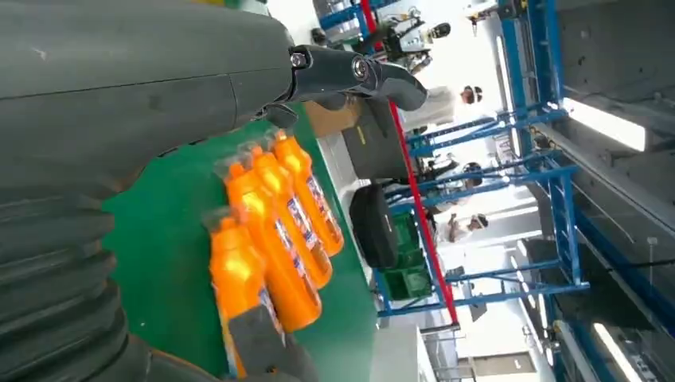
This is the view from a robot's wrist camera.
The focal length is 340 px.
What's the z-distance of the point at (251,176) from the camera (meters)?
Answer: Maybe 0.511 m.
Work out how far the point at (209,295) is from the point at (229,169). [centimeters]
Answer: Estimated: 18.3 cm.
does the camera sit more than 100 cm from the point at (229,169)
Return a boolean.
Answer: False
